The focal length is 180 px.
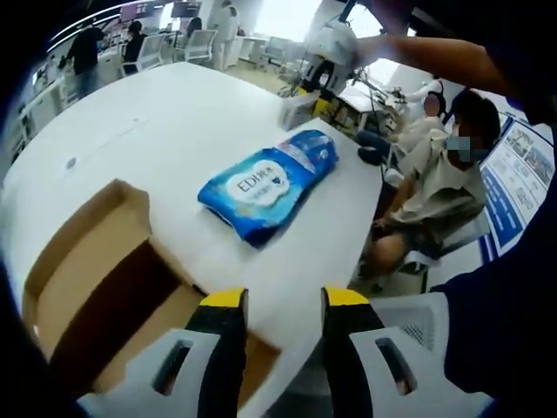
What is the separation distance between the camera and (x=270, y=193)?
0.894 feet

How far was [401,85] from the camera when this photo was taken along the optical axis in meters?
2.742

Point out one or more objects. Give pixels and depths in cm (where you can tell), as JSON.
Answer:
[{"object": "seated person", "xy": [434, 174]}, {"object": "open shoe box", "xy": [97, 279]}, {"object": "blue wipes pack", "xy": [266, 183], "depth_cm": 28.1}]

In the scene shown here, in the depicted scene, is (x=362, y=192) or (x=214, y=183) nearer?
(x=214, y=183)

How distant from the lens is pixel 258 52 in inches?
122.65

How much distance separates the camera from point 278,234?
0.921 feet

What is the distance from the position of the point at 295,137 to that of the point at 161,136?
301mm

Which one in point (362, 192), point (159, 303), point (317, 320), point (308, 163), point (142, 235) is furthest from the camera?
point (362, 192)

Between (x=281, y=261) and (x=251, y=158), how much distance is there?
0.177 metres

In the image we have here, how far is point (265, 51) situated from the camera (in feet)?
10.219

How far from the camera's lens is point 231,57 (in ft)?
8.635

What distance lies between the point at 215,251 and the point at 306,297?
0.468 ft

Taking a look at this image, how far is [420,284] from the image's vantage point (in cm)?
129.3

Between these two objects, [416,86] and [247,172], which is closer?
[247,172]

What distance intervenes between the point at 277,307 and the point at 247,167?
214 mm

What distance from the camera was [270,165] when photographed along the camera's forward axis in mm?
308

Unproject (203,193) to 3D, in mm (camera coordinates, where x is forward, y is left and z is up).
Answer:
(236, 114, 19)

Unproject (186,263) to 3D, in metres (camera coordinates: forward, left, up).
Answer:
(0.210, 0.131, -0.074)
